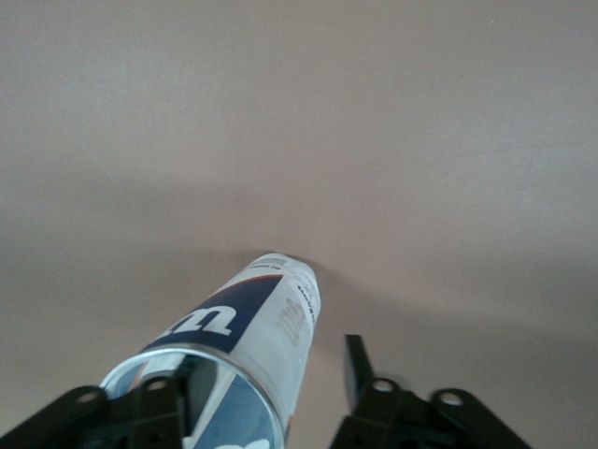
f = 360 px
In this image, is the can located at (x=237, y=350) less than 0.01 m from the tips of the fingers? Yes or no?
no

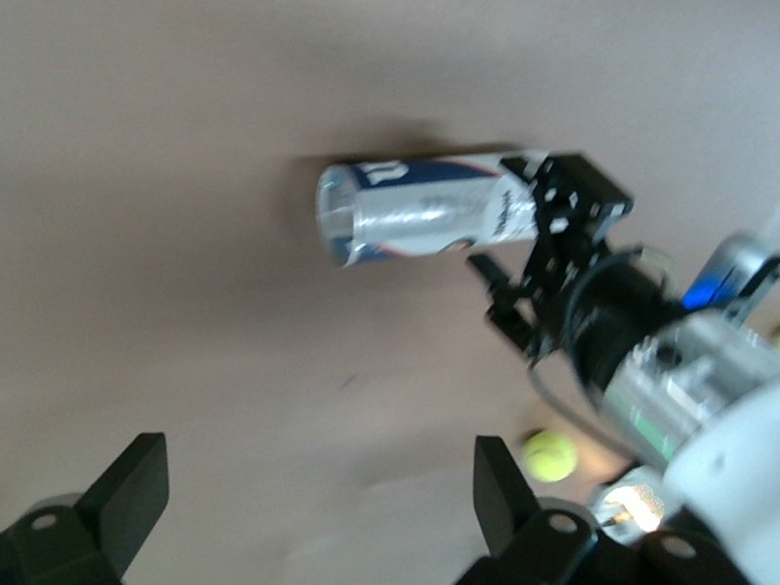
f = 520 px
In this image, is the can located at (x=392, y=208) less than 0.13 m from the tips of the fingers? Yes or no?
no

